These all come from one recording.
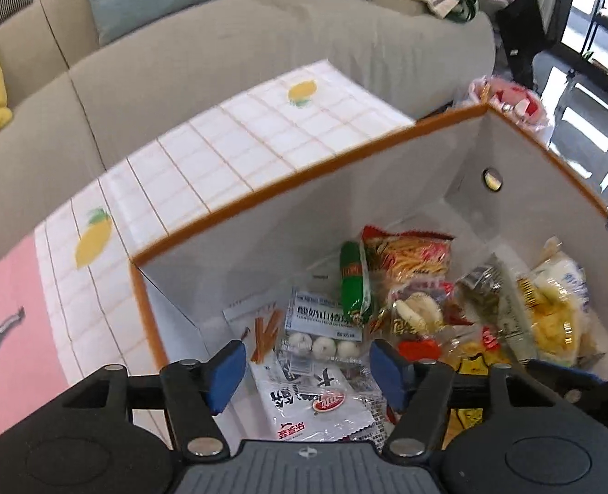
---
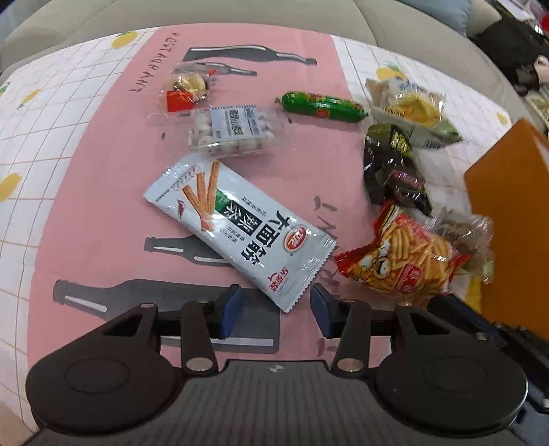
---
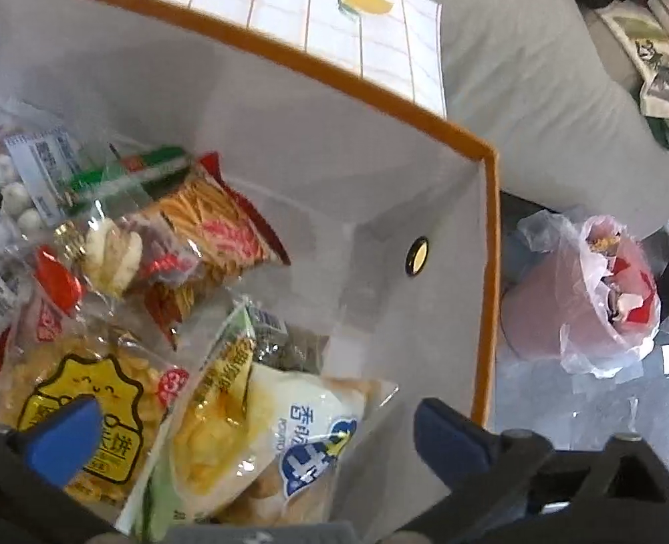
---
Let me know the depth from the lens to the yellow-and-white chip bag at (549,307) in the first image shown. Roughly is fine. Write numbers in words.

seventeen centimetres

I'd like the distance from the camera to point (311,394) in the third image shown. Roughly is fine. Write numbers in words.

seventeen centimetres

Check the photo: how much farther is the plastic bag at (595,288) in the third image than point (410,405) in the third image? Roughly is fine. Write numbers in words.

forty-seven centimetres

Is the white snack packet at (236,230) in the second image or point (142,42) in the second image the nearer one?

the white snack packet at (236,230) in the second image

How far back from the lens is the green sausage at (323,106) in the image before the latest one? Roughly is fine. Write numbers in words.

twenty-two centimetres

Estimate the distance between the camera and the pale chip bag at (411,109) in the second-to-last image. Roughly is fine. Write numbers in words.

twenty centimetres

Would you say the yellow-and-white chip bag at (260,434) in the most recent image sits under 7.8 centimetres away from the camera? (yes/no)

no

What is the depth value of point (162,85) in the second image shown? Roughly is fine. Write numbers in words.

twenty-three centimetres

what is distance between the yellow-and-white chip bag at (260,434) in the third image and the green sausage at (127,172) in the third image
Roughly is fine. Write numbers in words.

fifteen centimetres

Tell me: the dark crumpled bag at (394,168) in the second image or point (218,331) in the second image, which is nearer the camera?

point (218,331) in the second image

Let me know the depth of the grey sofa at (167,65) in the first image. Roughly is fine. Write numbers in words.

fifty-four centimetres

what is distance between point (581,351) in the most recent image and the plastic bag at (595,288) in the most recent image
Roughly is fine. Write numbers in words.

ten centimetres

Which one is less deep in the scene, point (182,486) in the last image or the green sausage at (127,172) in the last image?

point (182,486) in the last image

